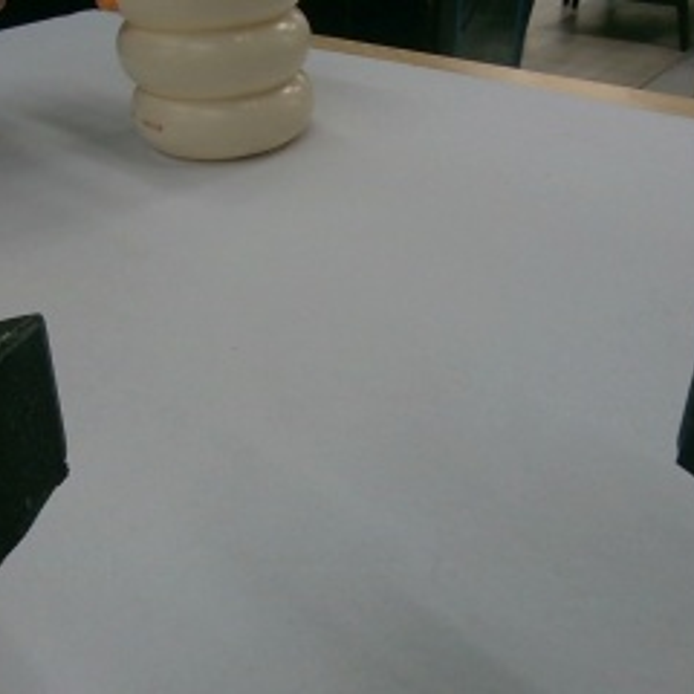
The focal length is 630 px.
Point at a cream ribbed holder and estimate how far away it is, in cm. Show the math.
Pixel: (209, 50)
Endpoints: (134, 79), (307, 79)
Span in the image = 307 - 134 = 173 px
Physical span ≈ 9.0 cm
Distance from the camera = focal length * physical span / span in the image = 630 * 9.0 / 173 = 32.8 cm
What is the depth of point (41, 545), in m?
0.158
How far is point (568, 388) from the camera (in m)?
0.192
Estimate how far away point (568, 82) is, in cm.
47.6
